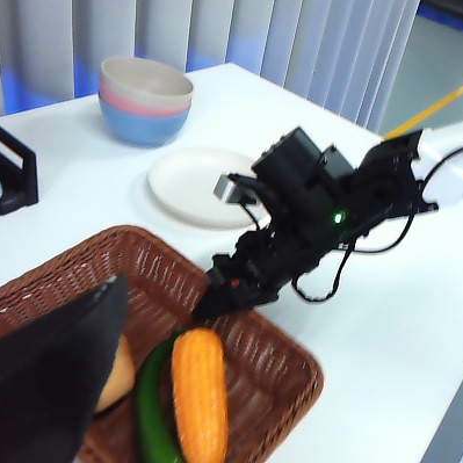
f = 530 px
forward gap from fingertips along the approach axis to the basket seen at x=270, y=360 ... 32.2 cm
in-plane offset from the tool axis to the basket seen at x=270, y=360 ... 3.3 cm to the left / 28.0 cm down
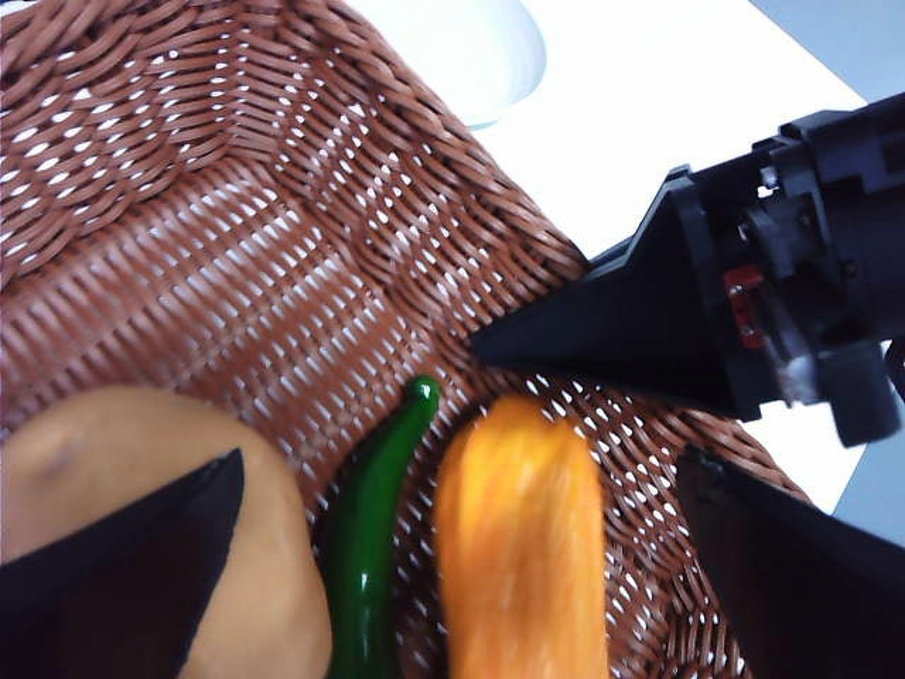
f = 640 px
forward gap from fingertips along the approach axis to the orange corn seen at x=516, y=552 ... 5.5 cm
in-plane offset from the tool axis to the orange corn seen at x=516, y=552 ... 1.7 cm to the right / 6.4 cm down
